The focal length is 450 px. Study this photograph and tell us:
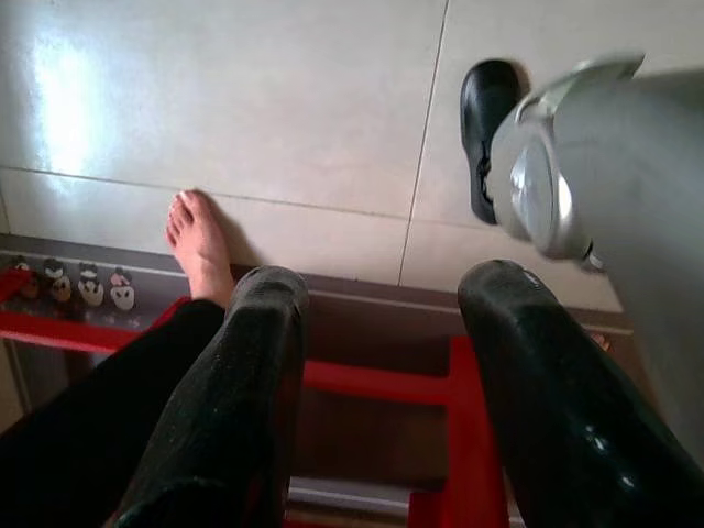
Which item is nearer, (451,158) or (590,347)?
(590,347)

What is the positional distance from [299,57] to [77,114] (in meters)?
0.323

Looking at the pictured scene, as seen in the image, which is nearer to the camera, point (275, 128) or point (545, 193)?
point (545, 193)

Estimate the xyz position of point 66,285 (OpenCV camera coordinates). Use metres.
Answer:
(-0.462, 0.040, 0.711)

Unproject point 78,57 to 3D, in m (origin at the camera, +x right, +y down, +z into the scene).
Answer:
(-0.359, -0.266, 0.579)

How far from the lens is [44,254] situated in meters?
0.692

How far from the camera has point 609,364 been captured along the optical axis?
6.5 centimetres

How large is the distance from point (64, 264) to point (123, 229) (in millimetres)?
125

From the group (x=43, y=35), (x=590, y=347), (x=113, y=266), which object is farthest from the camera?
(x=113, y=266)

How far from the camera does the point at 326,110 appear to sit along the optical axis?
0.575 metres

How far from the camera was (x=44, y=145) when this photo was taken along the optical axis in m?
0.630

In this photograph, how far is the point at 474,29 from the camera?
524 millimetres

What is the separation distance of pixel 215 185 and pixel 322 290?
219 mm

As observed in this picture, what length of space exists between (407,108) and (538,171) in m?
0.380

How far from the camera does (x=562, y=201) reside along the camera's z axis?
199 millimetres

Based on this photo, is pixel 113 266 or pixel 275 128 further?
pixel 113 266

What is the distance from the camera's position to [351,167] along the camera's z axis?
604 millimetres

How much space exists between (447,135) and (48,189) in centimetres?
58.1

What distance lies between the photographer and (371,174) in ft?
1.987

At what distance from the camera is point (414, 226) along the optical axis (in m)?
0.630

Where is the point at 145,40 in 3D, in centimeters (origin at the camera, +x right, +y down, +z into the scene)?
(-26.3, -28.0, 56.1)

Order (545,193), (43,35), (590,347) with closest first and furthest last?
1. (590,347)
2. (545,193)
3. (43,35)

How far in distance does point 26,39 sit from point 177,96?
0.665 feet
